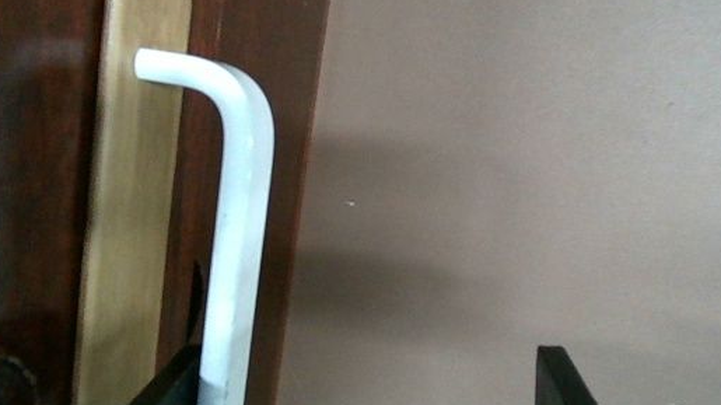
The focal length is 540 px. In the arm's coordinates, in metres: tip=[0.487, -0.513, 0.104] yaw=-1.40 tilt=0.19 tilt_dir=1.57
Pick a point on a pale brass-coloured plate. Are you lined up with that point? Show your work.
Pale brass-coloured plate: pixel (130, 178)
Spot straight below the gripper: (432, 276)
Offset right in the picture ~ -0.052 m
Offset up in the picture ~ 0.063 m
Picture right, in the arm's axes = (cos(yaw), sin(yaw)) = (cos(-1.40), sin(-1.40)) = (0.170, -0.985)
Picture up, in the arm's axes = (-sin(yaw), cos(yaw)) = (0.985, 0.170)
Move = offset right * picture right + offset up * picture up = -0.052 * (0.170, -0.985) + 0.063 * (0.985, 0.170) = (0.053, 0.062) m
Goal = tip + move = (0.487, -0.513) + (0.053, 0.062) = (0.540, -0.451) m
Distance to move = sqrt(0.053**2 + 0.062**2) = 0.082 m
Lined up (within 0.02 m)? 0.082 >= 0.02, so no
